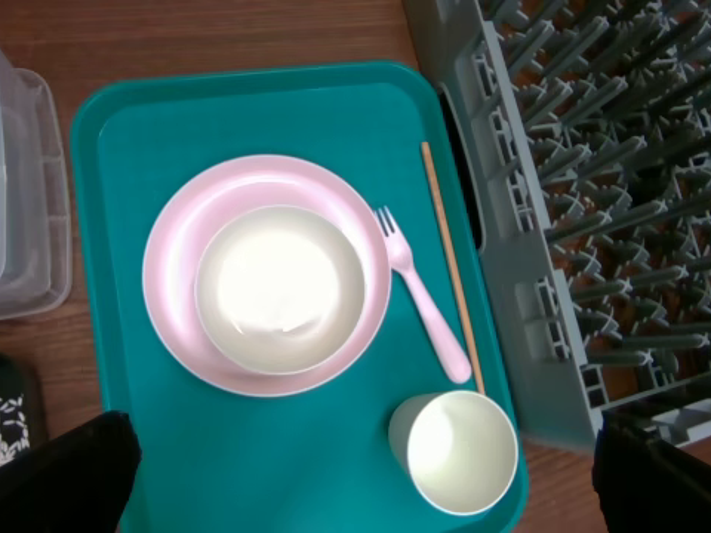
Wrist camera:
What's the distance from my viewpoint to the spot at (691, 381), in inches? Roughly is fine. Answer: Approximately 17 in.
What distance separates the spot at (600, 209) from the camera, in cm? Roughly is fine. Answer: Approximately 45 cm.
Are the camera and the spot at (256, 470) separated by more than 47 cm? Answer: No.
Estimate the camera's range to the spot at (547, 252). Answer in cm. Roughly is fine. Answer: Approximately 33 cm.
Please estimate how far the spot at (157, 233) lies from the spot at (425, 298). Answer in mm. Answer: Approximately 213 mm.
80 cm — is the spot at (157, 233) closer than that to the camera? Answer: Yes.
